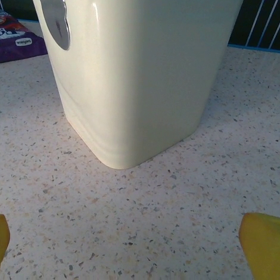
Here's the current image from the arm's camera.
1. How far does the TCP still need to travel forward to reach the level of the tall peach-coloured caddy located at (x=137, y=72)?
0.07 m
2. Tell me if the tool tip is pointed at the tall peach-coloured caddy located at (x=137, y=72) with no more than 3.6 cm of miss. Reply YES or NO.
NO
